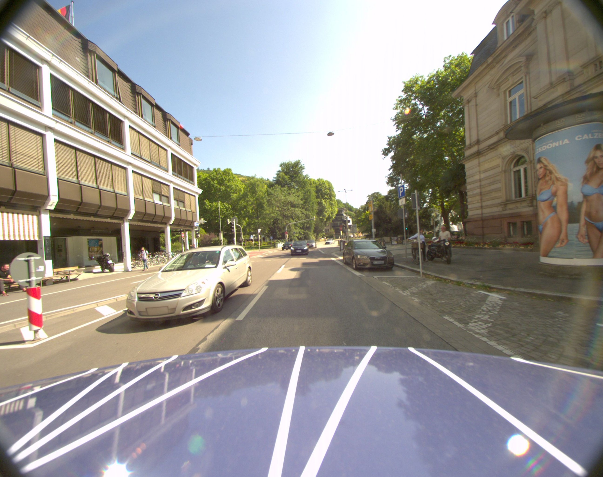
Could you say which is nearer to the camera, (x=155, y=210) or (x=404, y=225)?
(x=155, y=210)

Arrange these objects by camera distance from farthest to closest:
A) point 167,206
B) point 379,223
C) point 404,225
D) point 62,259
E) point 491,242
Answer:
point 379,223 → point 404,225 → point 167,206 → point 62,259 → point 491,242

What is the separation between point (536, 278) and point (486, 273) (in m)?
1.21

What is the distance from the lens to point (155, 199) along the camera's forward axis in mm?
17887

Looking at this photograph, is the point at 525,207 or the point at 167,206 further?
the point at 167,206

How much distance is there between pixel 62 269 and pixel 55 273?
5.93m

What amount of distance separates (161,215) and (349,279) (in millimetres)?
17344

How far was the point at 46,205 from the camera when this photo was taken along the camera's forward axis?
10186 millimetres

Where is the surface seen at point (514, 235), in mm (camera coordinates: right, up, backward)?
(13098, 332, -13126)

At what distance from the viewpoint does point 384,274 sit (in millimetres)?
9115

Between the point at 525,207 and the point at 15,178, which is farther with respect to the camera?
the point at 525,207

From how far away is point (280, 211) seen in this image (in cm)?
6117

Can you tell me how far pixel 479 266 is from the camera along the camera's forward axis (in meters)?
8.76

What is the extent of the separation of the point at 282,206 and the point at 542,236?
52.9 m

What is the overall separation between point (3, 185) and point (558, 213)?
63.0ft

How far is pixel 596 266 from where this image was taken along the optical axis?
5.20 m

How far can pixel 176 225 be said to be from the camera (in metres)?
21.5

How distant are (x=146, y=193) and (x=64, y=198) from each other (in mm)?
6146

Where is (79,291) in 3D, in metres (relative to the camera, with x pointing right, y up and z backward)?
(-9.60, -2.16, -9.12)

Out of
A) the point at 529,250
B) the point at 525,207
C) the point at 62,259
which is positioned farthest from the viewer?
the point at 62,259

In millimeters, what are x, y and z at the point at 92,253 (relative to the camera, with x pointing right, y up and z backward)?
(-15958, -993, -16110)

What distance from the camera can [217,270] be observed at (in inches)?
203

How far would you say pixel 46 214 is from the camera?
1040 cm
